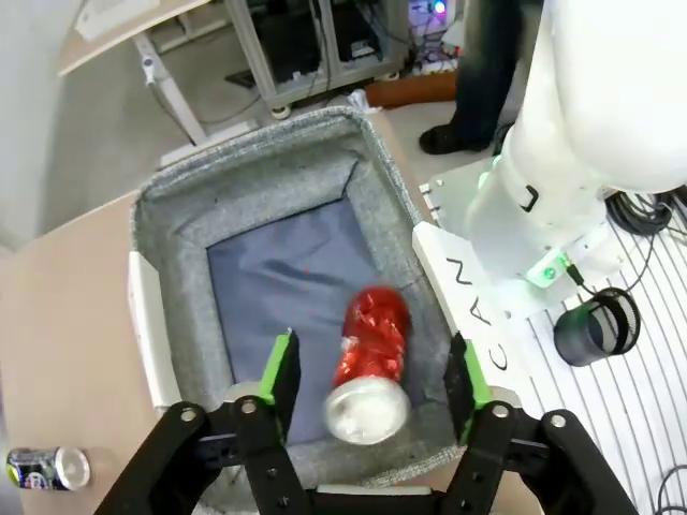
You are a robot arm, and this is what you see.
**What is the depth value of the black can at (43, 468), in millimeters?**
It's about 299 mm away.

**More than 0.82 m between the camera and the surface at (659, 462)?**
no

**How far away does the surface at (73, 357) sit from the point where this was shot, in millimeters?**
379 mm, roughly.

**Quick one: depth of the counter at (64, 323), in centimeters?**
The counter at (64, 323) sits about 40 cm away.

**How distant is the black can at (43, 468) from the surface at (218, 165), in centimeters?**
That's roughly 39 cm.

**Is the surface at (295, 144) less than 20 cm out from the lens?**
no

